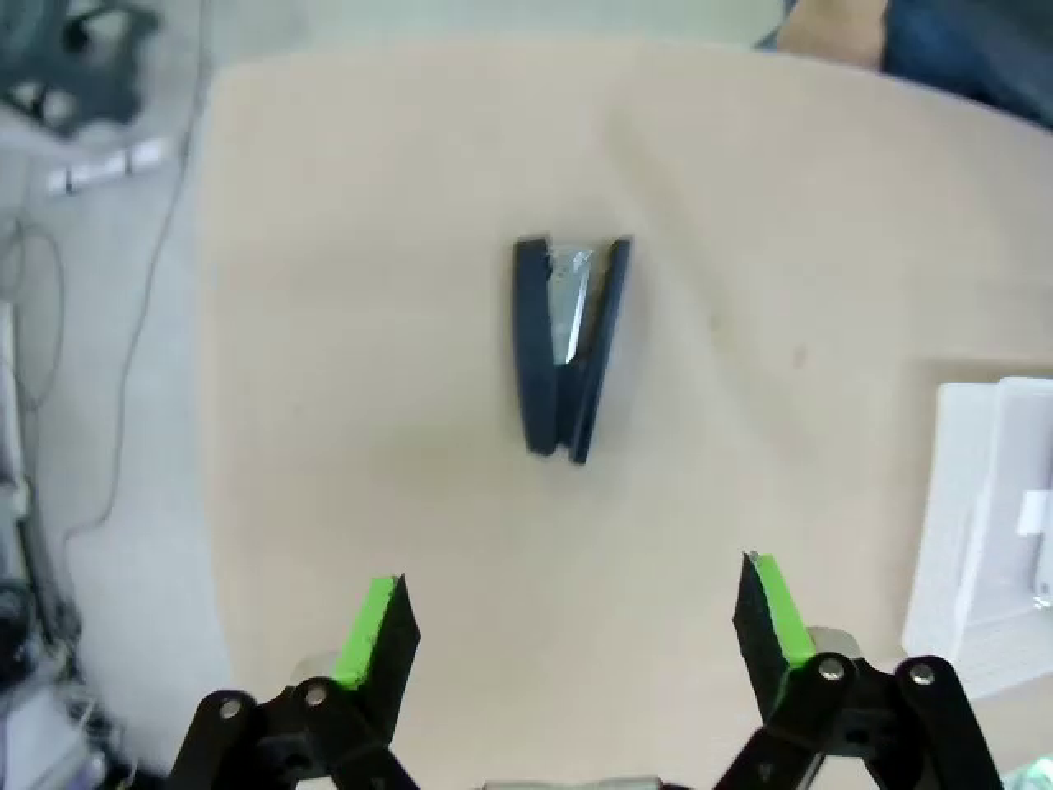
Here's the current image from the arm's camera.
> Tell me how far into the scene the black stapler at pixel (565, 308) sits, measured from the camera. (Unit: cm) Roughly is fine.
~31cm
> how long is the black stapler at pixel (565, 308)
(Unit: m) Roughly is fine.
~0.11m
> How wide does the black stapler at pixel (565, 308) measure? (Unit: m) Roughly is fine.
~0.05m
